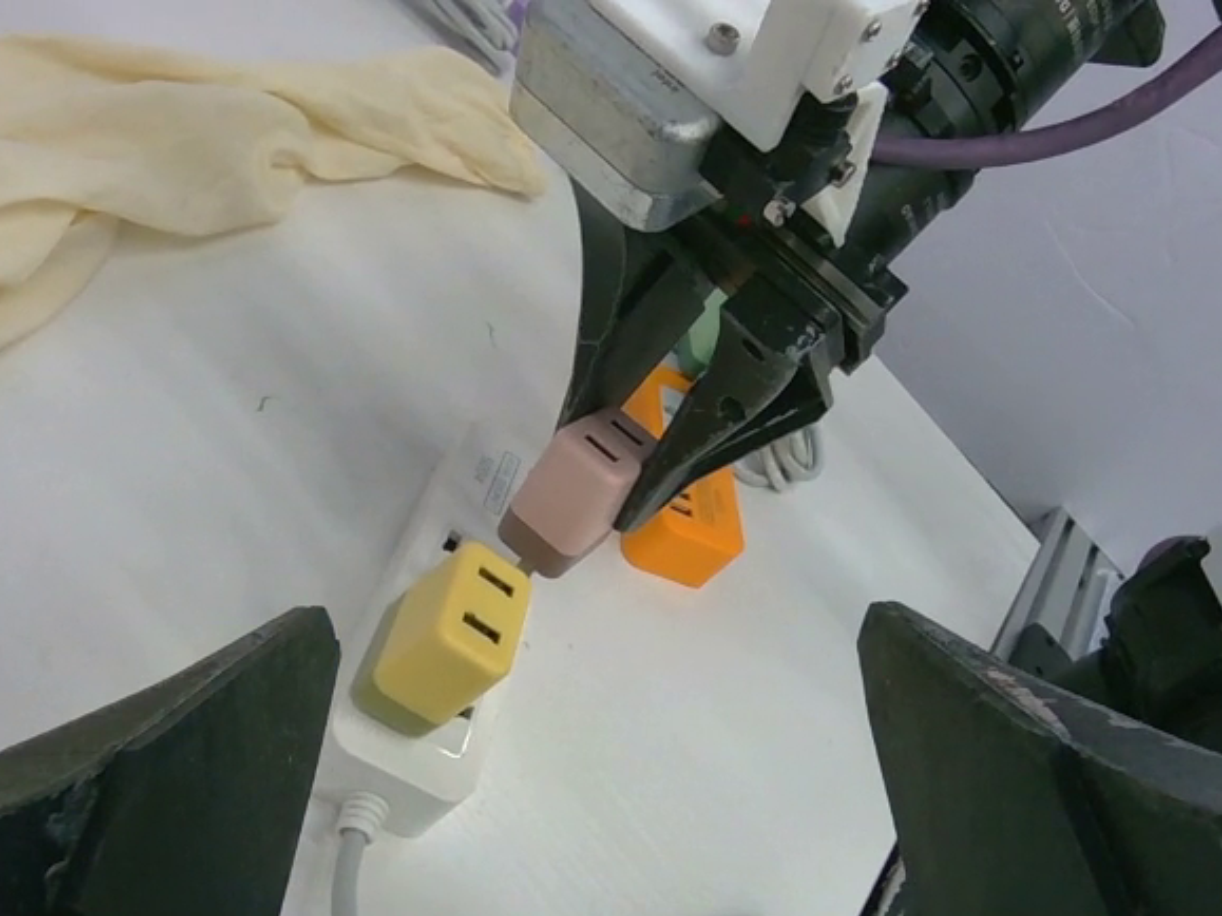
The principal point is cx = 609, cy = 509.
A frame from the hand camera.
Measured from the camera, what are the coordinates of the white power strip along x right, y up, z backward? Please use centimeters. [-5.6, -7.6, -26.5]
What is the position of the yellow plug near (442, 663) in centimeters, measured from the camera along the axes x right, y up, z backward? [-4.5, -4.1, -24.3]
